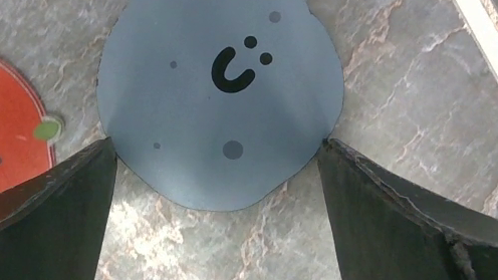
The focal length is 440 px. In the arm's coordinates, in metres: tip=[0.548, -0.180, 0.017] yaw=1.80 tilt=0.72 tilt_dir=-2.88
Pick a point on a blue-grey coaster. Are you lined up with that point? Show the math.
Blue-grey coaster: at (221, 89)
Spot straight below the gripper: (216, 146)
Offset right in the picture ≈ 0.002 m
Offset up in the picture ≈ 0.020 m
Picture right, in the arm's axes = (cos(yaw), sin(yaw)) = (cos(1.80), sin(1.80)) = (-0.227, 0.974)
Picture up, in the arm's axes = (-sin(yaw), cos(yaw)) = (-0.974, -0.227)
Move = offset right × picture right + offset up × picture up = 0.002 × (-0.227, 0.974) + 0.020 × (-0.974, -0.227) = (-0.020, -0.003) m
Goal = tip + move = (0.548, -0.180) + (-0.020, -0.003) = (0.528, -0.183) m
Distance to move = √((-0.020)² + (-0.003)²) = 0.02022 m
Lined up (within 0.02 m)? 0.02022 ≥ 0.02, so no
